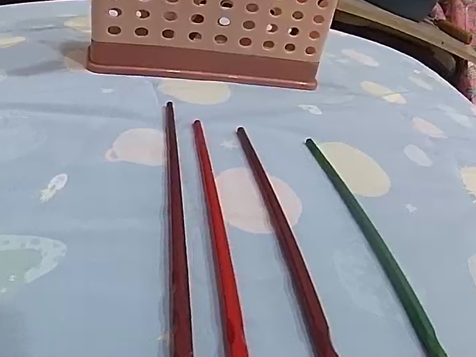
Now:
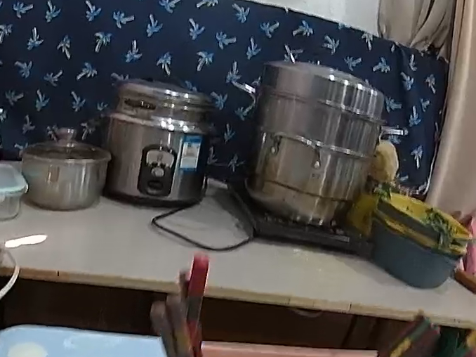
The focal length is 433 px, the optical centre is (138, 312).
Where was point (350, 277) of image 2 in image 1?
out of view
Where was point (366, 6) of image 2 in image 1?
out of view
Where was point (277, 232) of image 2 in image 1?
out of view
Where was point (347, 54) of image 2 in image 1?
out of view
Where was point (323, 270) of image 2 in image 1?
out of view
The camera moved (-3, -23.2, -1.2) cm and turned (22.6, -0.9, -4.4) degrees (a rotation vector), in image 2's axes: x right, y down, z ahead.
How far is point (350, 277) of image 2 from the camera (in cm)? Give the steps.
Match in image 1: out of view, so can't triangulate
Estimated depth: about 75.2 cm
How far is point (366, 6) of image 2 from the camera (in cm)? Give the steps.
Match in image 1: out of view, so can't triangulate
Estimated depth: about 93.7 cm
